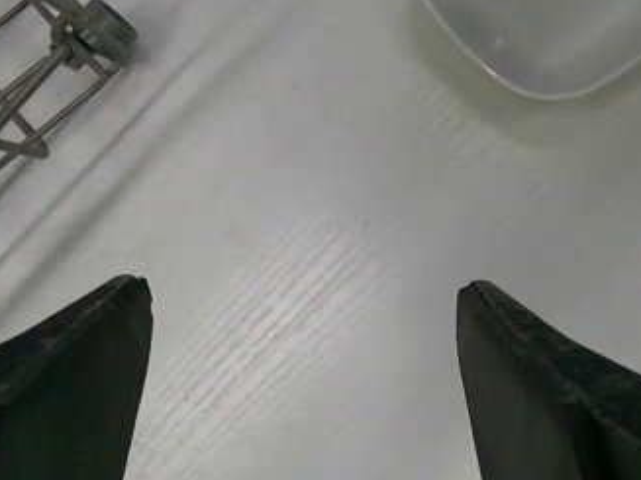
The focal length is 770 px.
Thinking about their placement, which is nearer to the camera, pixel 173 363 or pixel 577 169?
pixel 577 169

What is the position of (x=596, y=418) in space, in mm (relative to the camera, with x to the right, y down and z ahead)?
(29, 19, 80)

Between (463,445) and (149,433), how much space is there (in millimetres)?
142

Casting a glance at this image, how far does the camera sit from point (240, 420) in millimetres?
347

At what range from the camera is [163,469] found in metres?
0.35

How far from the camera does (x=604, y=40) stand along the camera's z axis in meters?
0.32

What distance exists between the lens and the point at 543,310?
12.76 inches

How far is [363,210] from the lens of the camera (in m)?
0.34

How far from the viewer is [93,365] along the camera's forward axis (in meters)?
0.12

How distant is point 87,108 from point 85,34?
5.2 centimetres

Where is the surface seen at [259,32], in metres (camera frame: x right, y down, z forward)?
(-0.028, -0.097, 0.354)

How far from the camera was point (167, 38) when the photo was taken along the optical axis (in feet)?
1.19

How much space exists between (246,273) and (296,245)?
2.7cm

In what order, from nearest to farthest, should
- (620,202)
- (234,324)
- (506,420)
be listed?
1. (506,420)
2. (620,202)
3. (234,324)

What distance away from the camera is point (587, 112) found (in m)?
0.32

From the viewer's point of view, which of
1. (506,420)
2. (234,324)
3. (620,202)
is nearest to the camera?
(506,420)

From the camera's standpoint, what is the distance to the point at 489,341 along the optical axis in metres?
0.12

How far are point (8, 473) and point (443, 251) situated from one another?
26.1cm

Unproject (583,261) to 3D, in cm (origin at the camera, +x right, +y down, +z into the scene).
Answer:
(11.0, 0.9, 32.2)

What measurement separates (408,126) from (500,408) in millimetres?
236

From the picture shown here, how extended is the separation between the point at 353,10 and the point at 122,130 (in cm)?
12.3

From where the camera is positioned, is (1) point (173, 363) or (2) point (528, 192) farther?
(1) point (173, 363)
